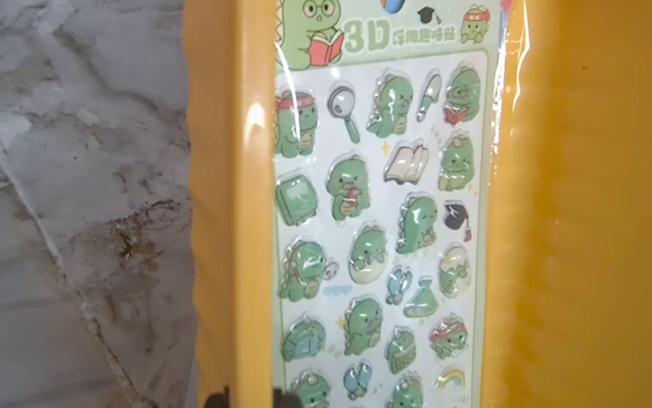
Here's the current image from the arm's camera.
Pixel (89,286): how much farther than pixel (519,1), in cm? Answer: 3.9 cm
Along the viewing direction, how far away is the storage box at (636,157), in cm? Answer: 16.0 cm
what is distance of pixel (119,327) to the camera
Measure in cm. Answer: 20.0 cm
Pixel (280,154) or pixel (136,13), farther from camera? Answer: pixel (136,13)
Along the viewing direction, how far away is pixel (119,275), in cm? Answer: 20.7 cm
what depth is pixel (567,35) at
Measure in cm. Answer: 16.2 cm
